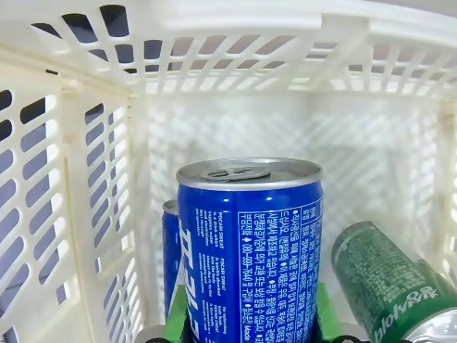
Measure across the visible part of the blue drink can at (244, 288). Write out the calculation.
Real span ≈ 4.5 cm
Opposite edges: (186, 288), (316, 288)
Span in pixels = 316 − 186 = 130 px
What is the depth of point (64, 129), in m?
0.143
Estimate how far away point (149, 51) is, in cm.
11.9
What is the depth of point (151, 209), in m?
0.238
